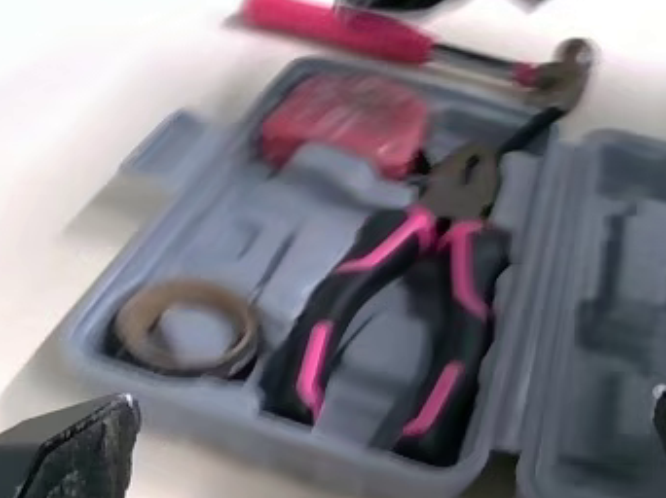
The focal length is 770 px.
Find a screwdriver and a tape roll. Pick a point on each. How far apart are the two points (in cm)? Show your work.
Screwdriver: pixel (413, 47), depth: about 36.9 cm
Tape roll: pixel (137, 320), depth: about 21.6 cm
Gap in the image plane: about 16.6 cm
Depth gap = 36.9 - 21.6 = 15.3 cm
Total distance = sqrt(gap in the image plane^2 + depth gap^2) = sqrt(16.6^2 + 15.3^2) = 22.6 cm
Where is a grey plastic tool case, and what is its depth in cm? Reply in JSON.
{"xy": [626, 224], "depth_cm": 27.8}
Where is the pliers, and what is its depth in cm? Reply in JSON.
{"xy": [444, 232], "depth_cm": 26.7}
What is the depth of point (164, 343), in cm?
21.3
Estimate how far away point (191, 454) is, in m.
0.20
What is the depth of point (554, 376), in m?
0.22
